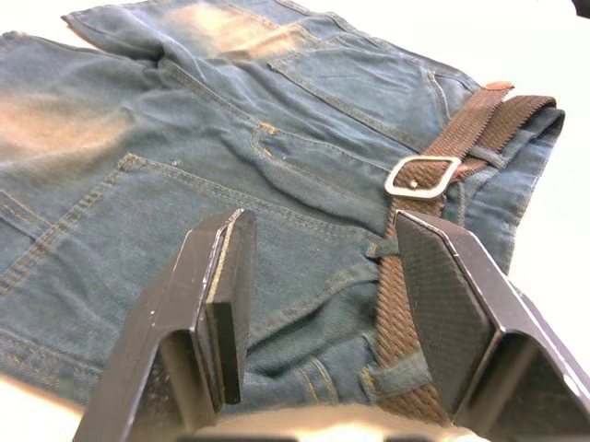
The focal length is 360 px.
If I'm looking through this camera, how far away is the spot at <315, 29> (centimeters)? 46 centimeters
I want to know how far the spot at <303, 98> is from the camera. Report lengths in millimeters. 351 millimeters
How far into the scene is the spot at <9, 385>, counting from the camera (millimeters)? 163 millimeters
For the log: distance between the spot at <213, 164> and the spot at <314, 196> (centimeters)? 8 centimeters
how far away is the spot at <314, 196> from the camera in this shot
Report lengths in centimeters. 26 centimeters
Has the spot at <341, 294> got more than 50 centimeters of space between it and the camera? Nope
